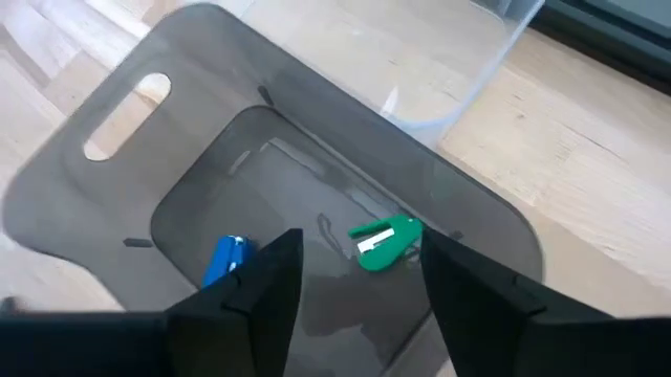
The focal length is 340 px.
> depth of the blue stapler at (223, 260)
Around 20.0 centimeters
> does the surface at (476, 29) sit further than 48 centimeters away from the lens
No
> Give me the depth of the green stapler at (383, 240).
Around 19.1 centimeters
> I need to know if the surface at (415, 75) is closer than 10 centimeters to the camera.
No
